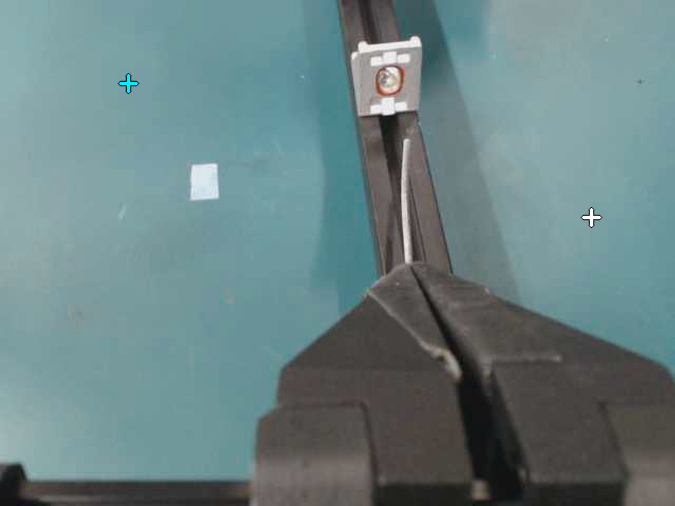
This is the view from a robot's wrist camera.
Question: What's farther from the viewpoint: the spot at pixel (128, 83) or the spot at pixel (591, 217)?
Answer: the spot at pixel (128, 83)

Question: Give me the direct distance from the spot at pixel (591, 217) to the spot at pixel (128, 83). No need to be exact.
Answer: approximately 20 cm

